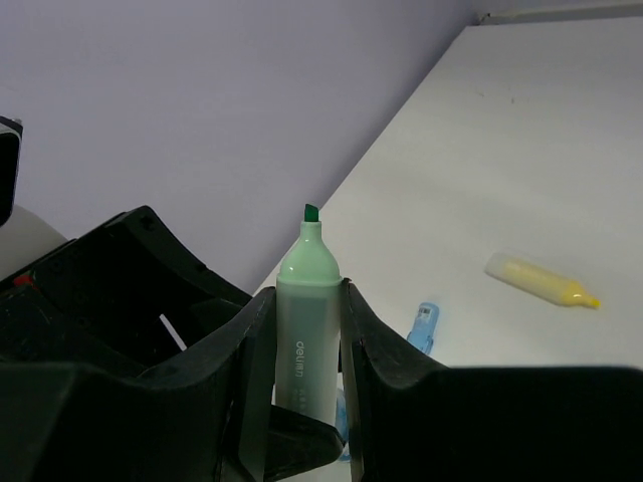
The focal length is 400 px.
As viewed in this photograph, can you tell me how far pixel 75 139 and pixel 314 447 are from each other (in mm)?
470

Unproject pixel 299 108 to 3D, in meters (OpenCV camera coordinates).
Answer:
(-0.035, -0.199, 0.584)

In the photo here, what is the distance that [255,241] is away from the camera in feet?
2.06

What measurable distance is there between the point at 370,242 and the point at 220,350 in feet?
1.49

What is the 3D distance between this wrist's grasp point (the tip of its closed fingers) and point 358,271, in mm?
372

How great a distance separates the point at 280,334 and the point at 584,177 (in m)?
0.39

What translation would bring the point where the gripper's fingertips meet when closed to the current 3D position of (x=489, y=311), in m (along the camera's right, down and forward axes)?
(0.166, 0.046, 0.233)

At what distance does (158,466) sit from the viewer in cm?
4.9

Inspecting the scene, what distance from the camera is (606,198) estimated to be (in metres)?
0.37

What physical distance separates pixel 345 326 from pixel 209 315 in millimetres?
84

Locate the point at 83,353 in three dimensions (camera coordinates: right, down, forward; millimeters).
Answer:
(-75, 34, 123)

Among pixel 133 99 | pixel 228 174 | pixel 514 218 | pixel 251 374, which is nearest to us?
pixel 251 374

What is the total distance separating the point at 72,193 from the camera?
477 millimetres

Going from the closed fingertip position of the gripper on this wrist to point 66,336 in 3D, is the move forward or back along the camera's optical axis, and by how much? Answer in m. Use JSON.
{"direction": "back", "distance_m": 0.027}

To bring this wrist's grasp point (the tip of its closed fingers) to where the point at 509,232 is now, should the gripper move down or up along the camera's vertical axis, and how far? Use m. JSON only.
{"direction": "up", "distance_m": 0.031}

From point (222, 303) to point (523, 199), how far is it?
365 millimetres

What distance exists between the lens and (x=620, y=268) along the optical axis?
332 mm

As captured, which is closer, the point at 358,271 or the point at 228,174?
the point at 358,271

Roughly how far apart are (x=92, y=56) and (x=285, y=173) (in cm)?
28.3

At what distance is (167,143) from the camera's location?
51.0 centimetres

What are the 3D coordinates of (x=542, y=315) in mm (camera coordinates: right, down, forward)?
(195, 64, 352)

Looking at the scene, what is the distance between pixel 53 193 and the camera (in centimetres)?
46.7

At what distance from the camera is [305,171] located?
0.63 meters

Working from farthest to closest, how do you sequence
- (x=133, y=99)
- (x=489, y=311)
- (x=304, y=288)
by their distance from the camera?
(x=133, y=99) > (x=489, y=311) > (x=304, y=288)

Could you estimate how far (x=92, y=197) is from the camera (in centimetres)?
48.9

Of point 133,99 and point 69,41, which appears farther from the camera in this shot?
point 133,99
